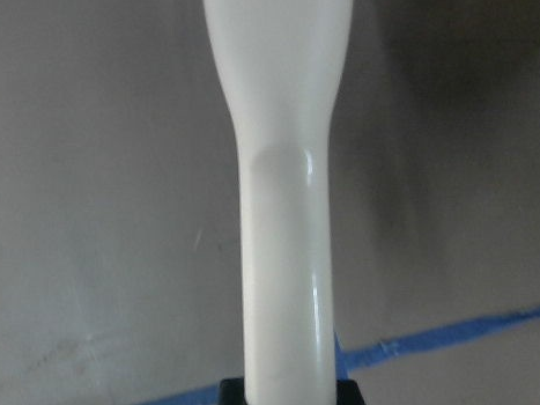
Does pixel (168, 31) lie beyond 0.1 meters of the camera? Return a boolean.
true
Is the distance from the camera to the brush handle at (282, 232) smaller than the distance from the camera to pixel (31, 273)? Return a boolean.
true
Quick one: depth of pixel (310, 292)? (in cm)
about 13.6 centimeters
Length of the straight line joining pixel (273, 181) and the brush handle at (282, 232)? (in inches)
about 0.5 inches
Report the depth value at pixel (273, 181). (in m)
about 0.138 meters
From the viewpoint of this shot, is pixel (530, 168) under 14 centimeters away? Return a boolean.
false
